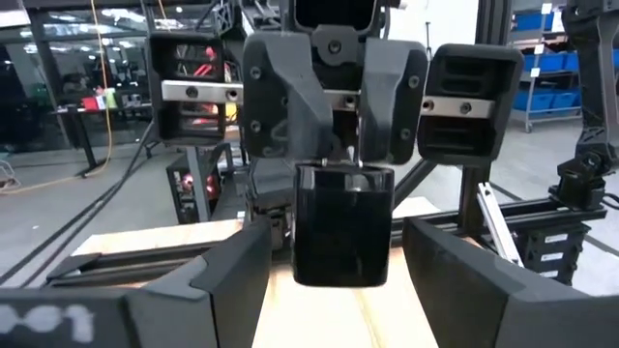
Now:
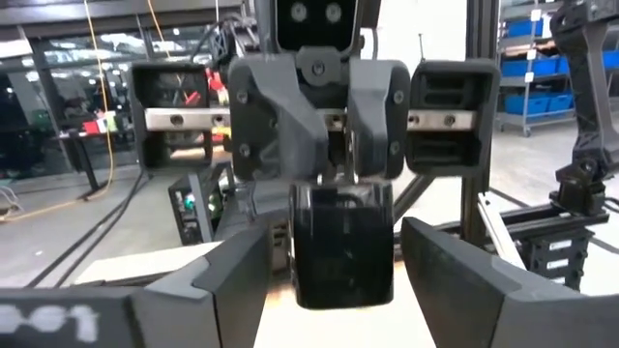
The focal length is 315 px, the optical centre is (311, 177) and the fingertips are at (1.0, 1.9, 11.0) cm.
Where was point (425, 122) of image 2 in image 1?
[439, 108]
